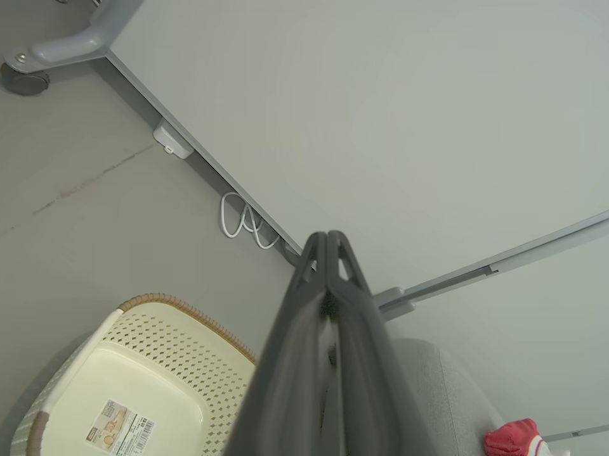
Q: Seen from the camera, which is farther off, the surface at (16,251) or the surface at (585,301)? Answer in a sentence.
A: That's the surface at (585,301).
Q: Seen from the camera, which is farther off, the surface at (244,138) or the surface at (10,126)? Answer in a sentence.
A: That's the surface at (244,138).
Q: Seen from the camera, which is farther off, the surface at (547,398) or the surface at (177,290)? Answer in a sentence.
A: That's the surface at (547,398).
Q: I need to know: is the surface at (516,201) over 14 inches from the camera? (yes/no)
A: yes
